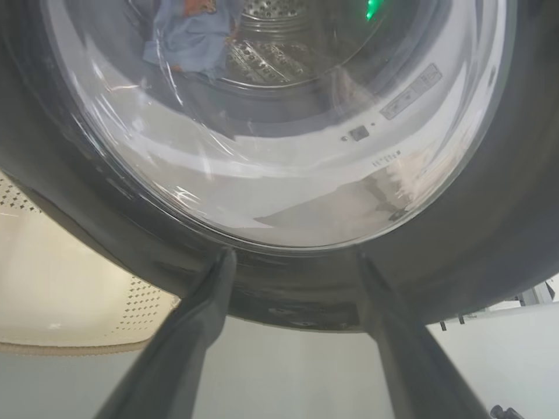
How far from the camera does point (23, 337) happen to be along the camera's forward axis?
386 millimetres

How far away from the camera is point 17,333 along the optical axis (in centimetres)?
38.3

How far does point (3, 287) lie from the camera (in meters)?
0.39

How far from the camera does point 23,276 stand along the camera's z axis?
41.2cm

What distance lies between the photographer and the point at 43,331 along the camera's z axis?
405 mm

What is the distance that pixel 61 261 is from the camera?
0.45 m

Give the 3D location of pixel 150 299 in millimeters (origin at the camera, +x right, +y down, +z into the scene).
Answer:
(-212, 150, 486)

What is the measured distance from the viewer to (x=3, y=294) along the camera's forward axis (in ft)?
1.28

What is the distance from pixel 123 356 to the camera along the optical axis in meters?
0.47

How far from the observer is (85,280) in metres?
0.47
